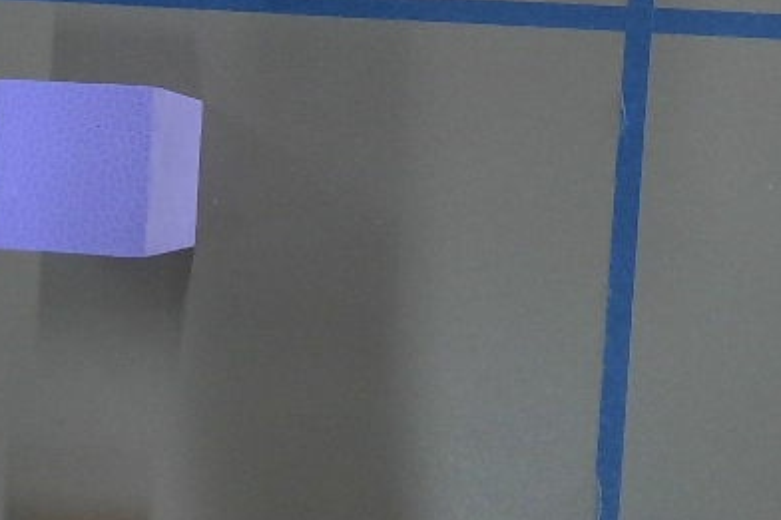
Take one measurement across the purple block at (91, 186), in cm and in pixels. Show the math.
Physical span ≈ 6.0 cm
Opposite edges: (88, 254), (98, 85)
Span in pixels = √((98 − 88)² + (254 − 85)²) = 169 px
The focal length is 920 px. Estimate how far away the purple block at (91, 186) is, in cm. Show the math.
Distance = focal length × physical span / span in pixels = 920 × 6.0 / 169 = 32.7 cm
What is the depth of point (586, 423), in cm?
36.4
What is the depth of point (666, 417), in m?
0.361
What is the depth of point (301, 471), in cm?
37.4
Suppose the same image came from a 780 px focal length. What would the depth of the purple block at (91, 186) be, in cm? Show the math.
Distance = focal length × physical span / span in pixels = 780 × 6.0 / 169 = 27.7 cm
